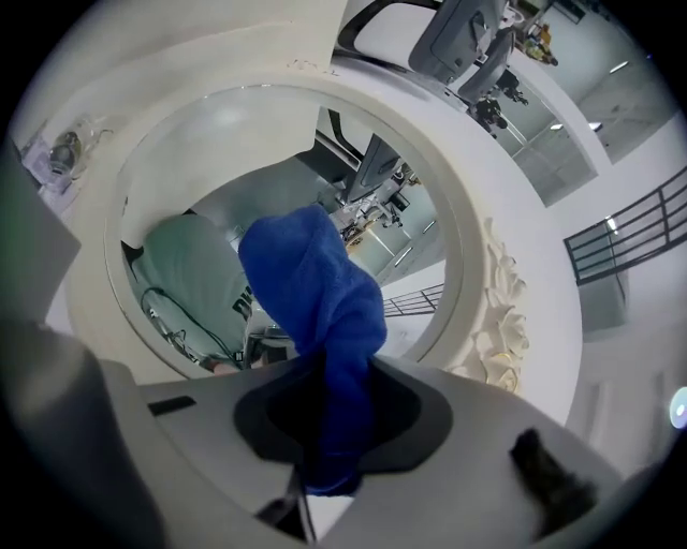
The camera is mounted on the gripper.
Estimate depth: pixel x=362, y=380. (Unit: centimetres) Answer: 8.4 centimetres
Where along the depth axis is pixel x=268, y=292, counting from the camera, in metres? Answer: 0.102 metres
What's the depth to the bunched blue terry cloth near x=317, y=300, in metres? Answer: 0.099 metres
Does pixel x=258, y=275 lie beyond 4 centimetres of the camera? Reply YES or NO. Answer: YES
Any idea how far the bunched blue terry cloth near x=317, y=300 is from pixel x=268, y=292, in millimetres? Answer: 34 millimetres
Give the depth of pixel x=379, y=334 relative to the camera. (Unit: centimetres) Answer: 9.5 centimetres
